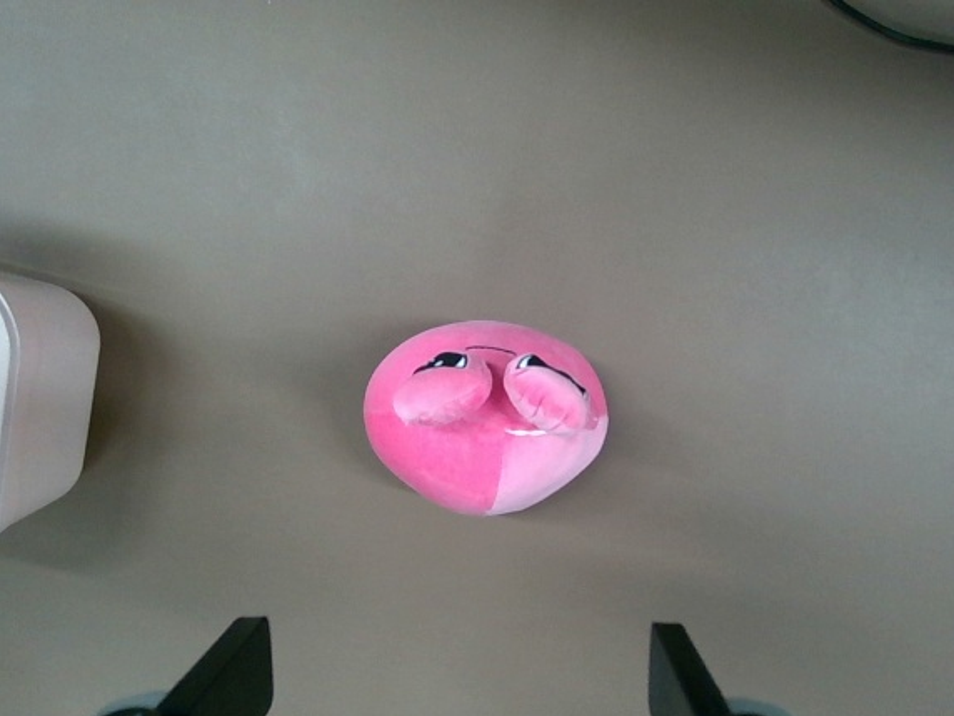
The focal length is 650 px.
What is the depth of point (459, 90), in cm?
52.6
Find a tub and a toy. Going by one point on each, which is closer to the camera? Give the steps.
Tub: pixel (30, 403), depth ≈ 45.8 cm
Toy: pixel (491, 419), depth ≈ 40.8 cm
Depths: 40.8 < 45.8
Closer: toy
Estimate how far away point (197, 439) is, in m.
0.577
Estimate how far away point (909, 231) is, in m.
0.536
